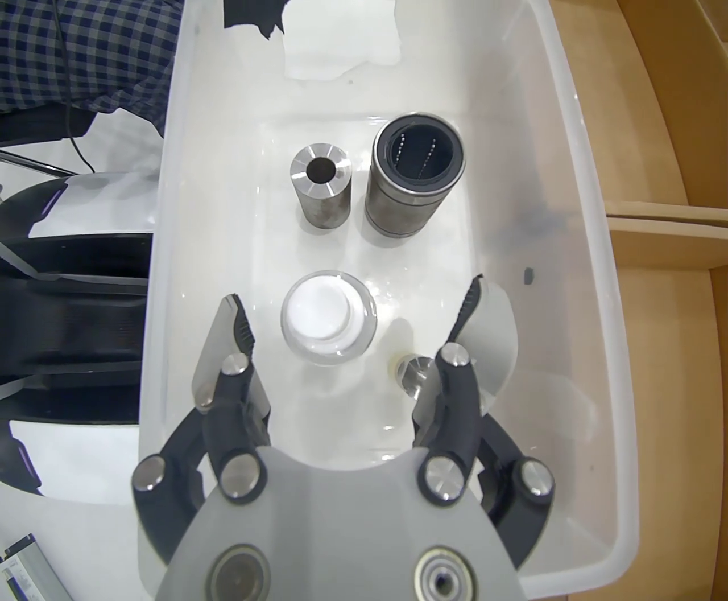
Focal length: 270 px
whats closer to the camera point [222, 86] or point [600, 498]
Point [600, 498] is in front.
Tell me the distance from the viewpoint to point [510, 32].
Maybe 6.0 in.
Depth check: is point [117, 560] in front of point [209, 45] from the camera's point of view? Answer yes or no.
no
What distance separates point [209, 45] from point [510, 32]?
approx 7.1 in
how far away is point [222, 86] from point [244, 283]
Roughly 5.3 in.
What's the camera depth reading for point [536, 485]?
It's 2.6 in away.
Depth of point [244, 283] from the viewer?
Its depth is about 8.1 in.
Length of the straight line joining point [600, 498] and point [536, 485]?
I'd say 3.2 in.
